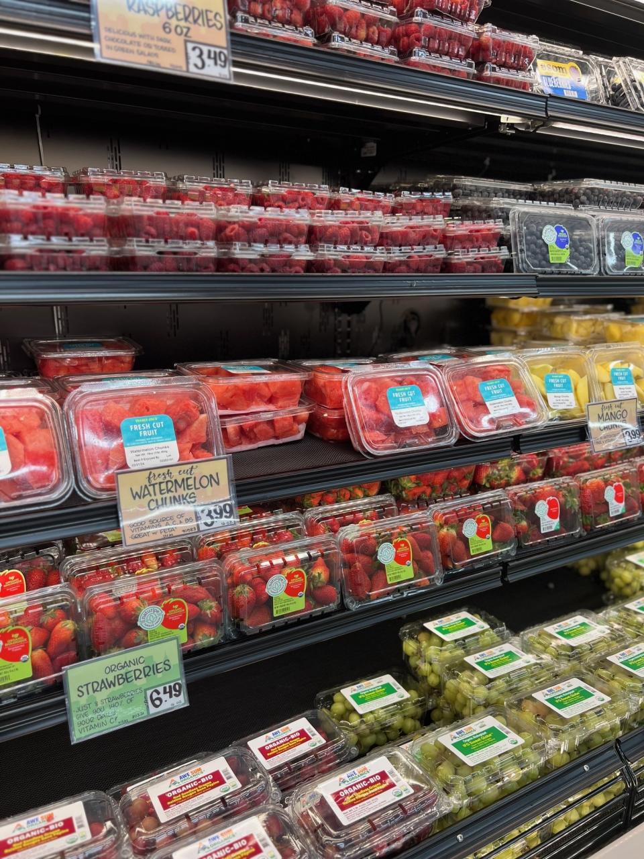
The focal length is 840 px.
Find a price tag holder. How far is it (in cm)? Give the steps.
Pixel: (123, 688)
Edges: (67, 712), (183, 664)
Span in pixels = √((183 − 67)² + (712 − 664)²) = 126 px
Actual span ≈ 13.8 cm
Depth = focal length × actual span / span in pixels = 840 × 13.8 / 126 = 92.0 cm
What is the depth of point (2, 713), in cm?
87.0
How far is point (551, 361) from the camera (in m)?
1.331
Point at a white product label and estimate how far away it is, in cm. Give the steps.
Pixel: (364, 790)
Edges: (327, 801), (402, 778)
Span in pixels = √((402 − 327)² + (801 − 778)²) = 78 px
Actual span ≈ 9.3 cm
Depth = focal length × actual span / span in pixels = 840 × 9.3 / 78 = 100.2 cm
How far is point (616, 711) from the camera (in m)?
1.161
